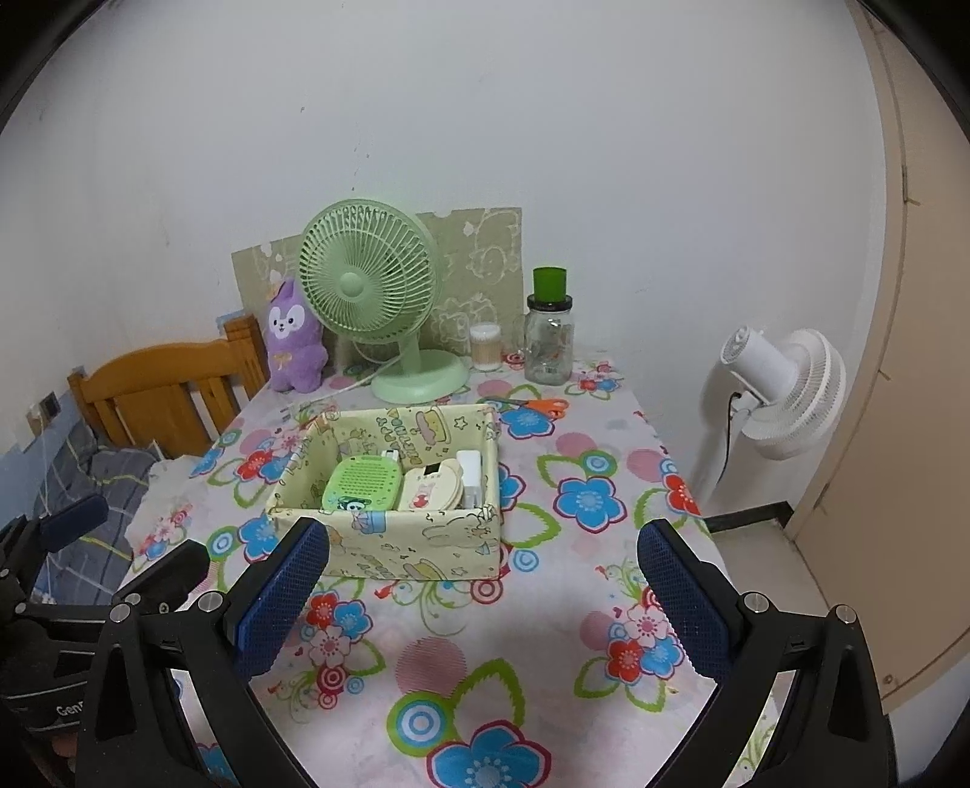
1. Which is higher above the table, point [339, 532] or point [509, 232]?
Point [509, 232] is higher.
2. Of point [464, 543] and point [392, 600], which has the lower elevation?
Point [392, 600] is lower.
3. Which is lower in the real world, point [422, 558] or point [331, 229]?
Point [422, 558] is lower.
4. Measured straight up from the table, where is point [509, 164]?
It's 35.9 centimeters up.
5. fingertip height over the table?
The tips are 19.9 centimeters up.
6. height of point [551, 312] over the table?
Its height is 12.4 centimeters.
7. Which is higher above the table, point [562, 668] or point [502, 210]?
Point [502, 210] is higher.
